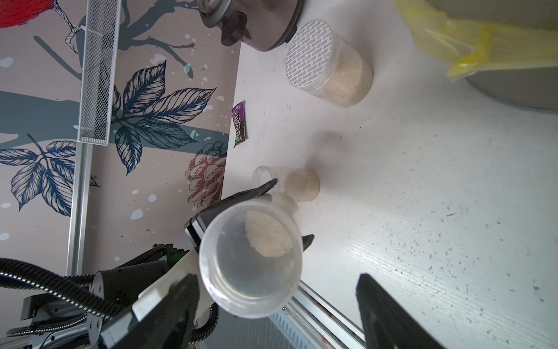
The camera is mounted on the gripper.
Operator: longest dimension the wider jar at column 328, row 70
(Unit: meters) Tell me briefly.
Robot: Around 0.142 metres, longest side.
